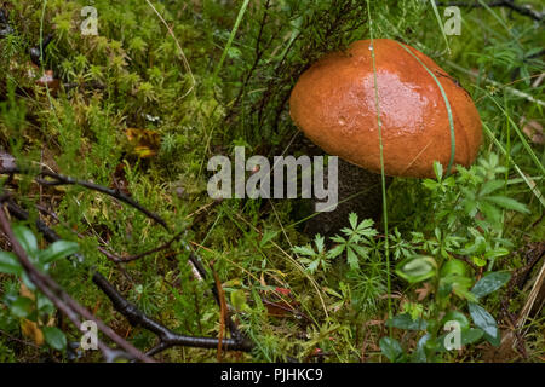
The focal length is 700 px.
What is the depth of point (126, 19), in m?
0.47
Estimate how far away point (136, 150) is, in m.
0.45
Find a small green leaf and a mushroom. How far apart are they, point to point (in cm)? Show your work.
Small green leaf: at (485, 323), depth ≈ 32.2 cm
Mushroom: at (401, 111), depth ≈ 35.9 cm
Difference in the image plane ≈ 10.6 cm
Depth difference = 35.9 − 32.2 = 3.7 cm
Straight-line distance = √(difference in the image plane² + depth difference²) = √(10.6² + 3.7²) = 11.2 cm
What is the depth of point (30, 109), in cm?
42.6
